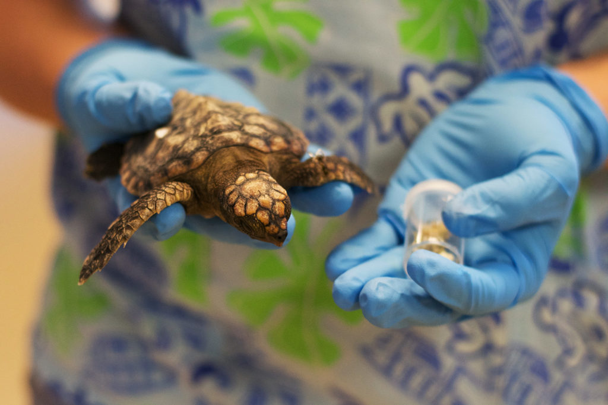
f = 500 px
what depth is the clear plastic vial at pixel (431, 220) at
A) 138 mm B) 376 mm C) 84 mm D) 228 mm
D
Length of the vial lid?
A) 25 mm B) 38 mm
A
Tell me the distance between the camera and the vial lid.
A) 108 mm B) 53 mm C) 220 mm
C
